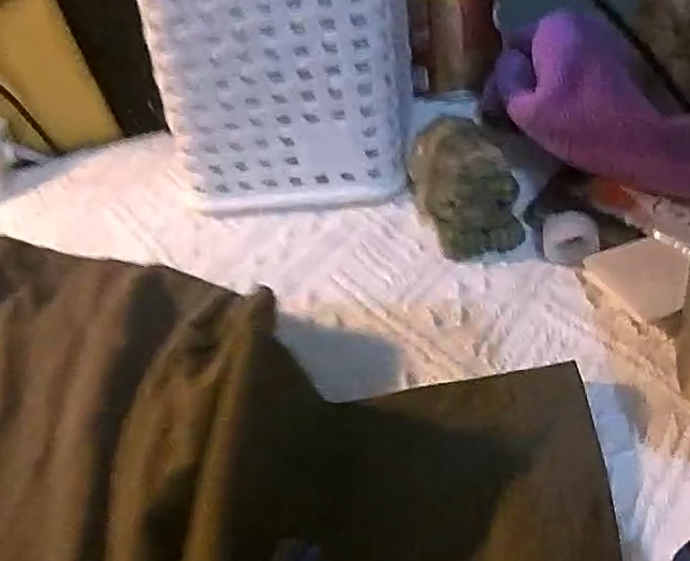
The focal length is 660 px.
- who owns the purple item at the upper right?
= Can't tell who owns it from the photo.
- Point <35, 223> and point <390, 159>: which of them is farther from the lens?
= point <35, 223>
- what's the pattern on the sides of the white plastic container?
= It has rows of small holes in a woven-looking grid.
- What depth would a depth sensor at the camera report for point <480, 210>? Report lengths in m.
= 0.219
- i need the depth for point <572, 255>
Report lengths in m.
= 0.217
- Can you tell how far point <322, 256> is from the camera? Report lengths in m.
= 0.246
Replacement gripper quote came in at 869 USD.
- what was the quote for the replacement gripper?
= 869 USD
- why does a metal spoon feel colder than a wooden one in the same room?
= Metal conducts heat away from your hand faster than wood does.
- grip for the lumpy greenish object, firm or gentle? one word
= Gentle
